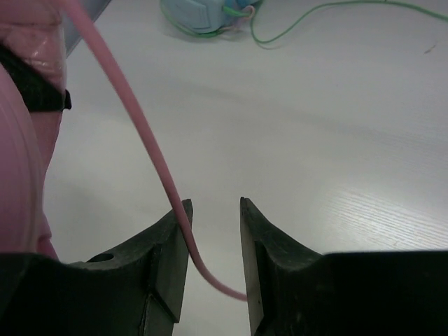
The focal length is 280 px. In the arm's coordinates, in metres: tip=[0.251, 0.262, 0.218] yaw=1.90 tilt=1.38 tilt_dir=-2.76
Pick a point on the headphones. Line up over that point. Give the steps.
Headphones: at (198, 17)
Spot straight below the gripper: (271, 265)
Offset right in the image: about -0.071 m
Offset up in the image: about 0.378 m
Image right, in the arm's axes = (cos(yaw), sin(yaw)) = (cos(1.90), sin(1.90)) = (-0.323, 0.946)
Image up, in the arm's axes = (-sin(yaw), cos(yaw)) = (-0.946, -0.323)
Move = offset right * image right + offset up * image up = -0.071 * (-0.323, 0.946) + 0.378 * (-0.946, -0.323) = (-0.335, -0.189) m
Goal = tip + move = (0.251, 0.262) + (-0.335, -0.189) = (-0.084, 0.073) m
Length of the move = sqrt((-0.335)^2 + (-0.189)^2) = 0.385 m
Lined up to begin with (within 0.02 m)? 0.385 >= 0.02, so no
